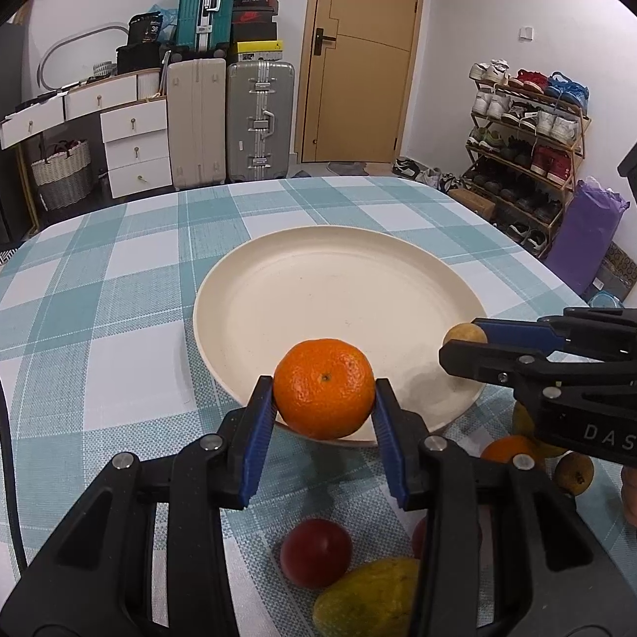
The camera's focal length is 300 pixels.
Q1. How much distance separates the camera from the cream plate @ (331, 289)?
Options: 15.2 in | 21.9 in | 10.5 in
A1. 10.5 in

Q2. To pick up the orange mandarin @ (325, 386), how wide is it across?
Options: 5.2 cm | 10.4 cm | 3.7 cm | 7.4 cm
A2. 3.7 cm

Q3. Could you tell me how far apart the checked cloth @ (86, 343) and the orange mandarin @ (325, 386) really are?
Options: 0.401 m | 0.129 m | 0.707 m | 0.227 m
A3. 0.227 m

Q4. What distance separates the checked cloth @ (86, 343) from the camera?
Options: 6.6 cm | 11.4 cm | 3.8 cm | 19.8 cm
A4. 19.8 cm

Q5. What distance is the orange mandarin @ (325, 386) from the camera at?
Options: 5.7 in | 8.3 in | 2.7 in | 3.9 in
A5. 3.9 in

